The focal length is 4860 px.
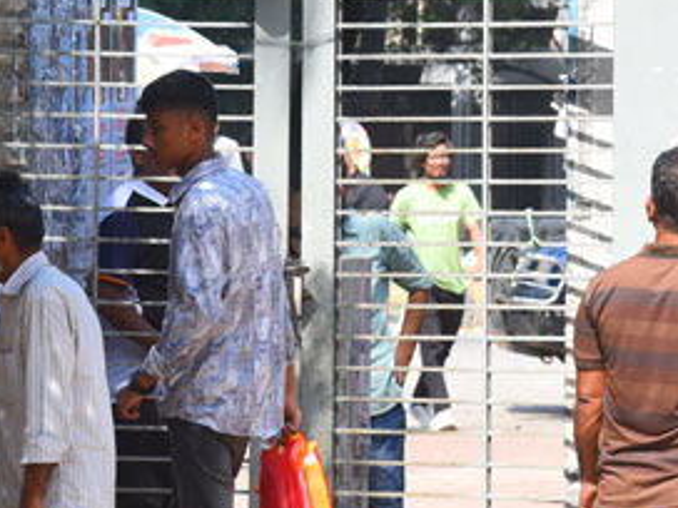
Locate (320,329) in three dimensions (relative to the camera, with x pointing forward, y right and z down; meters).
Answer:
(15.75, -0.06, 0.25)

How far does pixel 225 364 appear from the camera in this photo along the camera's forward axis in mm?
14237

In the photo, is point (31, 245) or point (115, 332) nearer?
point (31, 245)

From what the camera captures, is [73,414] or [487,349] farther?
[487,349]

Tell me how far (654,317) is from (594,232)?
10.7ft

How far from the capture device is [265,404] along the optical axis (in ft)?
47.4

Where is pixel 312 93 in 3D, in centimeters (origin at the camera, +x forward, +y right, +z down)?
(1578, -8, -52)

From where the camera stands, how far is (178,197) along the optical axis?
14.4 meters

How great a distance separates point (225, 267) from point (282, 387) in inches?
26.2

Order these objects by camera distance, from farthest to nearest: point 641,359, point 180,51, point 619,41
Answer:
point 180,51 > point 619,41 > point 641,359

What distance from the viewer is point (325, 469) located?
15.7 metres

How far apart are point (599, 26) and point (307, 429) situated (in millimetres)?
1608

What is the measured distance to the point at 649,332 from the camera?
40.9 feet

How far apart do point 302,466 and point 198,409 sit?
0.54 metres

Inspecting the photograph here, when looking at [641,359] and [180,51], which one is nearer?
[641,359]

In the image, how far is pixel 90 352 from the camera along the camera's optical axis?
13.2 metres

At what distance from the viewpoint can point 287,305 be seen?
15130 mm

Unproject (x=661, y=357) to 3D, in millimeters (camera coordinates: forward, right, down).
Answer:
(12438, 823, 264)

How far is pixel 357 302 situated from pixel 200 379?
6.65ft

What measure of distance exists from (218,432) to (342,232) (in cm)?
194

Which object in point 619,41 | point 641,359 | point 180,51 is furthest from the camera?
point 180,51

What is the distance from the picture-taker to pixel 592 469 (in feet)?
42.3

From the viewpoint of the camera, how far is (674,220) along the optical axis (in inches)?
499
